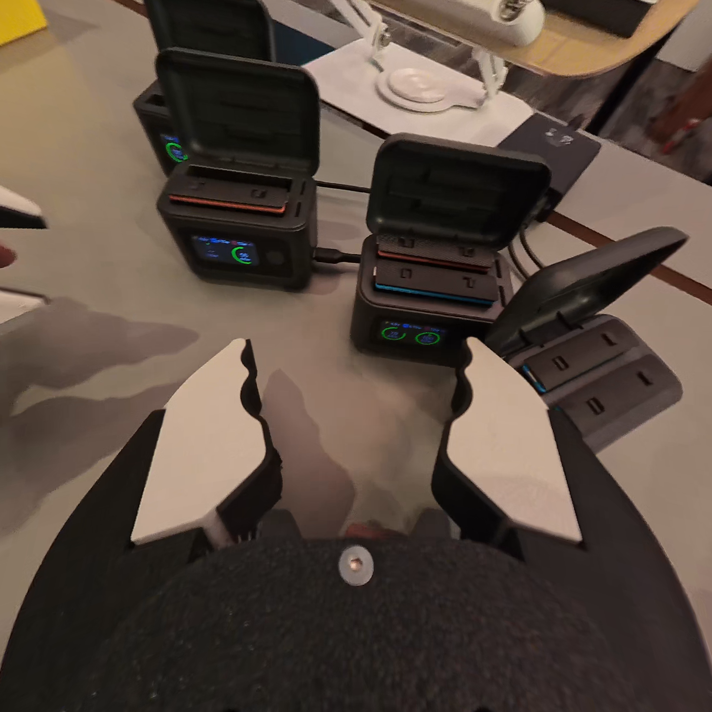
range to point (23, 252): 0.18 m.
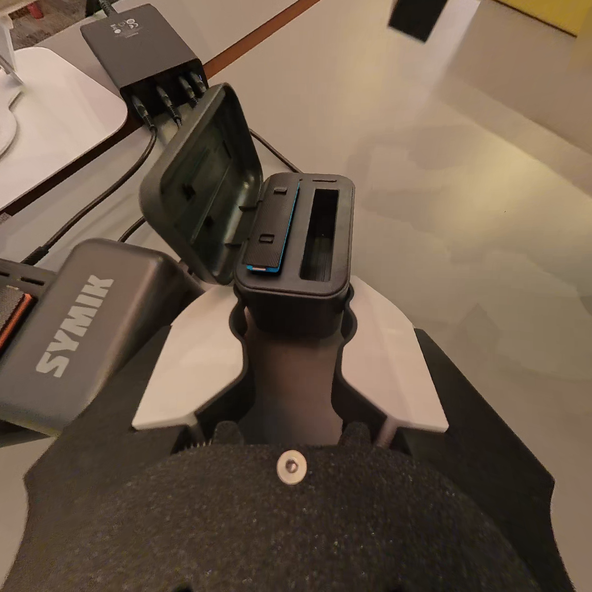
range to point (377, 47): 0.25 m.
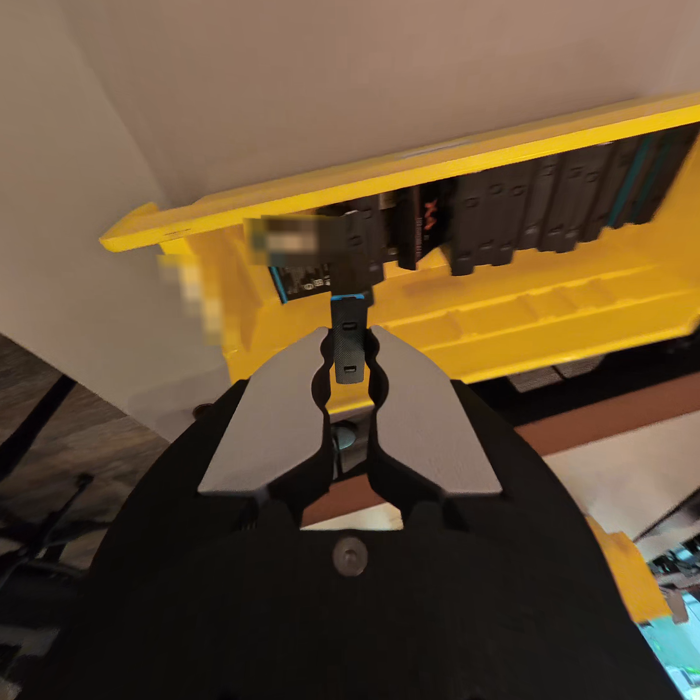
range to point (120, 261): 0.19 m.
